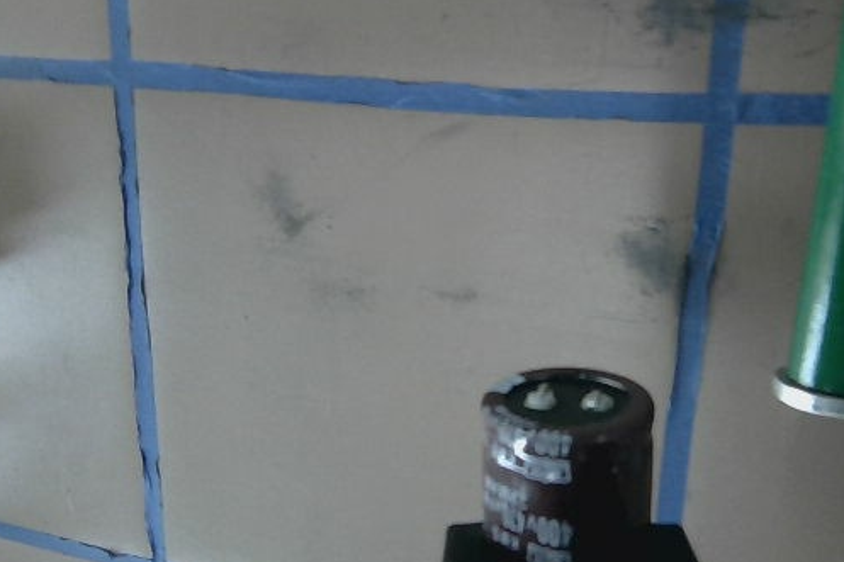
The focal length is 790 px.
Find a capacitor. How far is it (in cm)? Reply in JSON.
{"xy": [568, 457], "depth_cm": 12.8}
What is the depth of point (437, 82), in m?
0.29
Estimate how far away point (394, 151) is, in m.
0.30
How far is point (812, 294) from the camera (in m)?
0.21
